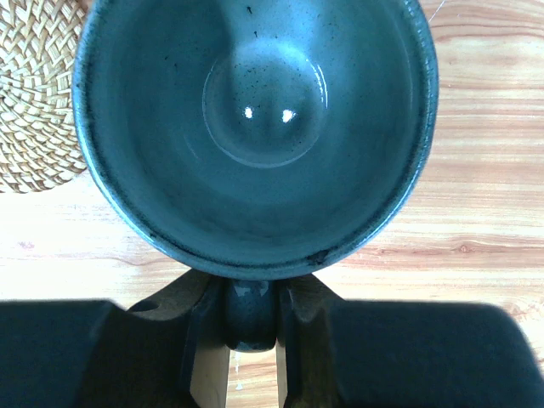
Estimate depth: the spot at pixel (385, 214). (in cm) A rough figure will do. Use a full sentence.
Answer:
The picture puts the spot at pixel (385, 214) at a depth of 8 cm.
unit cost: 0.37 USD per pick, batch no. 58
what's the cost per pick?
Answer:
The cost is 0.37 USD per pick.
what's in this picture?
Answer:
A gripper's jaws are closed around the handle of a glazed blue-green cup, seen from above over a wood-grain surface.
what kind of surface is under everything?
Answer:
Light wood-grain surface
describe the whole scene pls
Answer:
A dark two-jaw gripper comes in from the bottom edge and holds a shiny teal ceramic cup by its handle. The cup looks empty apart from some dark specks and light reflections at the bottom. Below it is a light wood-grain surface, with part of a round woven mat at the upper left.
